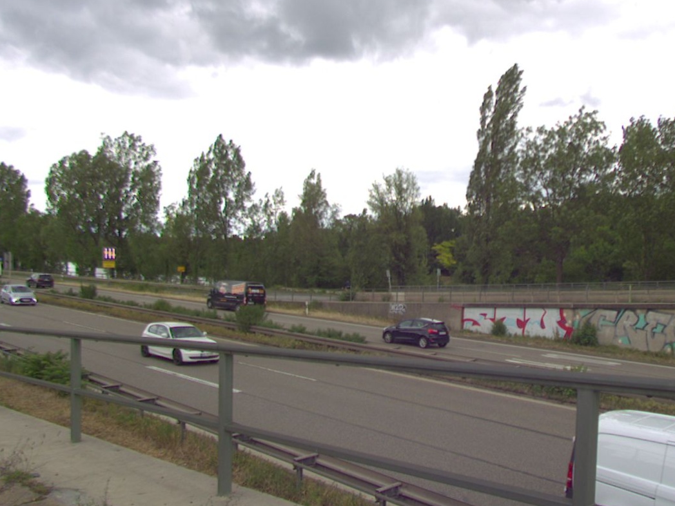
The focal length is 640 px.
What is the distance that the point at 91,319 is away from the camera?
4486cm

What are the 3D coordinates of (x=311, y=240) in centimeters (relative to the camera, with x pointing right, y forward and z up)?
(-279, 7336, 137)

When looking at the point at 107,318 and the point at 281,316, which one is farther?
the point at 281,316

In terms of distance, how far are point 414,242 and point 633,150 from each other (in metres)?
35.7

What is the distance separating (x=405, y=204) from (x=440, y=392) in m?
44.1

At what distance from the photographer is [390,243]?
2482 inches

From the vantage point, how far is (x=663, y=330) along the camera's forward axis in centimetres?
3144

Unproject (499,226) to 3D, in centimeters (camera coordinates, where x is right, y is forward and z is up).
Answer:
(1307, 5093, 210)

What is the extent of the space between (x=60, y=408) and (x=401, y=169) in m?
50.4

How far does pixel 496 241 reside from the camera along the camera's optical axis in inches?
2185

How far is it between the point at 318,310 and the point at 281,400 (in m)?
33.0

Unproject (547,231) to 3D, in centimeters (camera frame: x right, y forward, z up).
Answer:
(1527, 4564, 155)

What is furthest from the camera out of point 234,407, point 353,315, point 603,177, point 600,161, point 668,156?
point 353,315

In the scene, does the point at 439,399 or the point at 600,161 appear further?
the point at 600,161

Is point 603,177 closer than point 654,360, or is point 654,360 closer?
point 654,360

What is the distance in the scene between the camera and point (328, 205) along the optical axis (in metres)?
76.3

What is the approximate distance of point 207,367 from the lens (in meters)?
25.6

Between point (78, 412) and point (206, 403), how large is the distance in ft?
11.0

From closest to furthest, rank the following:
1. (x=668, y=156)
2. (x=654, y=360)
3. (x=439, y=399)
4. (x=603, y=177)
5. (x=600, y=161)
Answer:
1. (x=439, y=399)
2. (x=654, y=360)
3. (x=668, y=156)
4. (x=603, y=177)
5. (x=600, y=161)

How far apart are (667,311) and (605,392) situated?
15.2 metres

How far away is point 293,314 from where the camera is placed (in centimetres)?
5273

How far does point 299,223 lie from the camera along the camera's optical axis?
246 ft

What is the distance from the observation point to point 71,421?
633 inches
